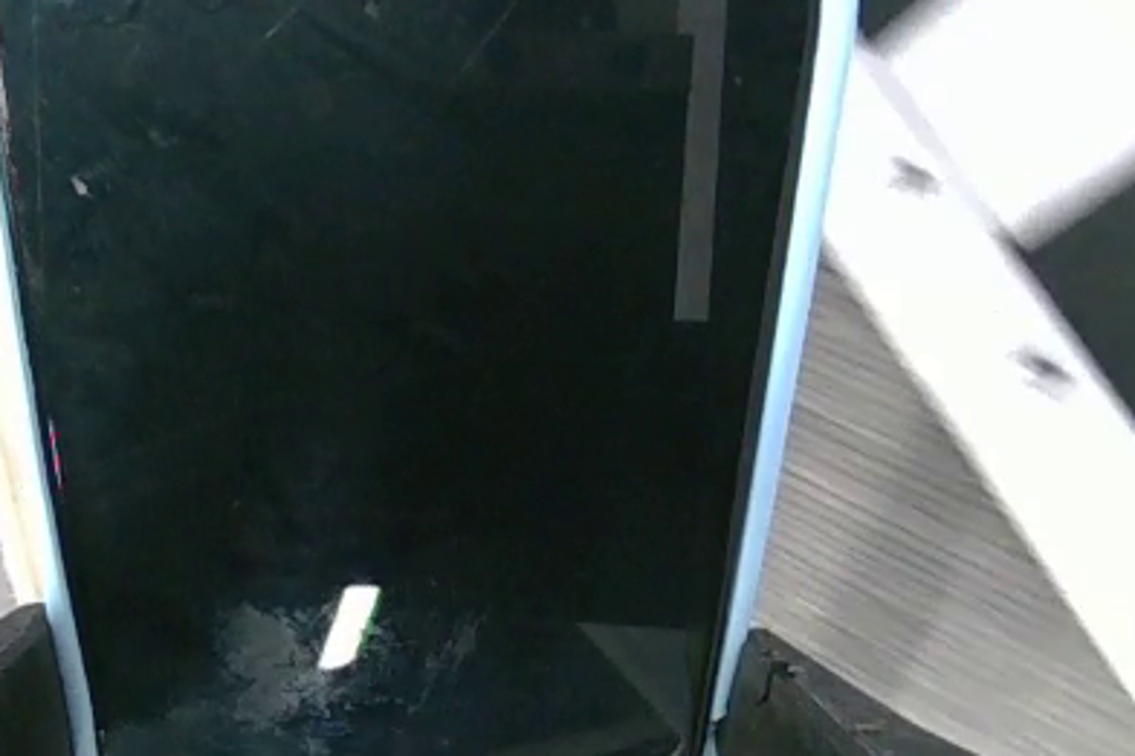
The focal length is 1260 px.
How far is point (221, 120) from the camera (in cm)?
11.0
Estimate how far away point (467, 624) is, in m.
0.13
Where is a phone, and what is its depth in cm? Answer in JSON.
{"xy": [401, 65], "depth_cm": 10.7}
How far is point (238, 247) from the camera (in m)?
0.12
